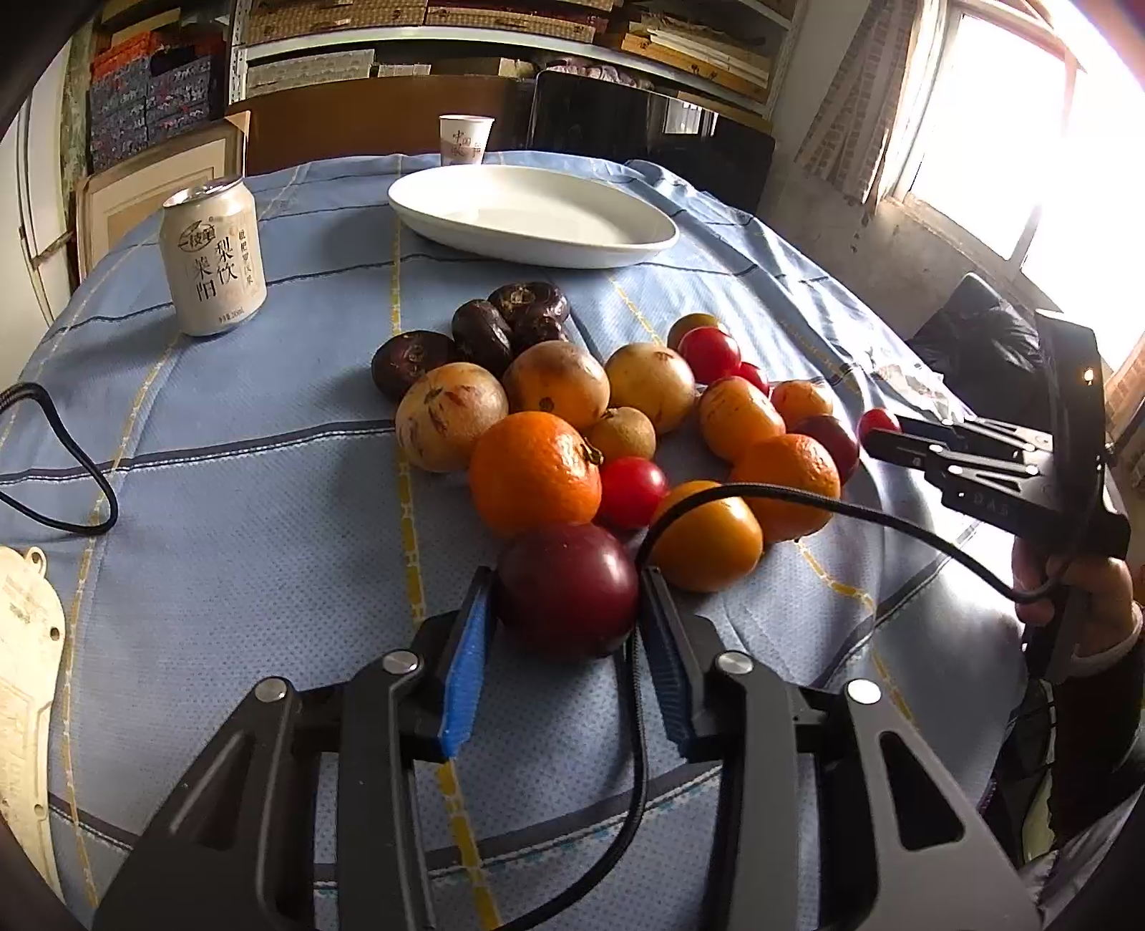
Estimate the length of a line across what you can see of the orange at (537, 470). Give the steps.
Physical size ≈ 4.2 cm
Endpoints: (468, 483), (599, 459)
Size in the image = √((599 − 468)² + (483 − 459)²) = 133 px
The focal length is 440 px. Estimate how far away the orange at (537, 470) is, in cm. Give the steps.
Depth = focal length × physical size / size in the image = 440 × 4.2 / 133 = 13.9 cm
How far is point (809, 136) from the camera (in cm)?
111.0
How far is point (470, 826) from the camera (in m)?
0.082
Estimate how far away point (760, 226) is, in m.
0.505
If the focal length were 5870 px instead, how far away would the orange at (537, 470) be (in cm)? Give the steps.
Depth = focal length × physical size / size in the image = 5870 × 4.2 / 133 = 185.4 cm
